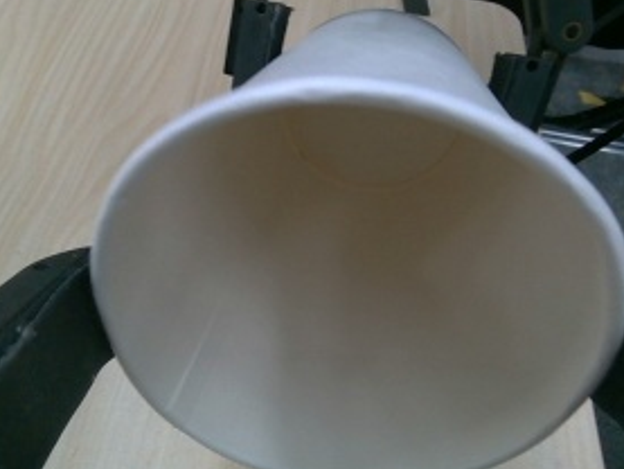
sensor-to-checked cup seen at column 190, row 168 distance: checked cup not visible
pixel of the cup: column 361, row 291
